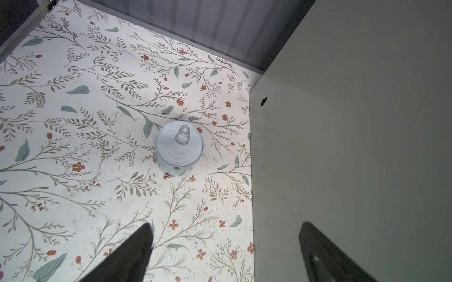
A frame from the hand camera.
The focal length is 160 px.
1. Is the can @ (179, 142) to your left, gripper-wise? Write 1 for yes and 0 for no.
1
2. How much further along its pointing direction must the tool tip go to reach the level of the can @ (179, 142)? (in metres) Round it. Just the number.
0.16
